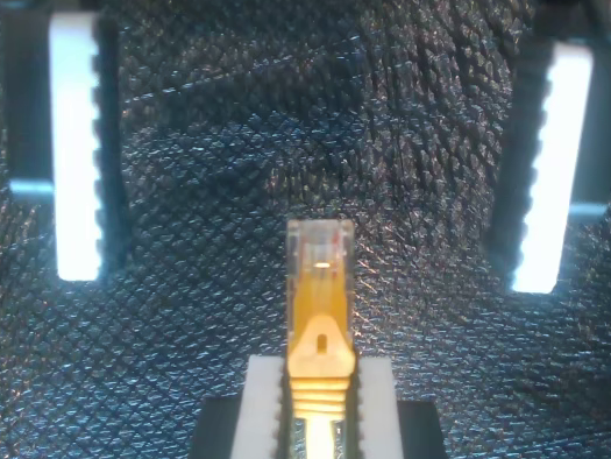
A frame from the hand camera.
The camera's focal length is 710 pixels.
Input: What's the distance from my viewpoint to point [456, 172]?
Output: Approx. 447mm.
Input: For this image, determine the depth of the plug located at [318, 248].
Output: Approx. 130mm.
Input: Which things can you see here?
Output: A yellow plug with a clear end, two pale jaws holding it, two ridged gripper fingers and a dark textured surface.
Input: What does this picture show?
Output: A yellow cable plug with a clear tip is held between two pale jaws over a dark, textured surface, with a bright ridged gripper finger on each side.
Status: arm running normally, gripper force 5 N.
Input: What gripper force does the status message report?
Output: 5 N
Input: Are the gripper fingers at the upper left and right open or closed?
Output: They are open, with a wide gap between them.
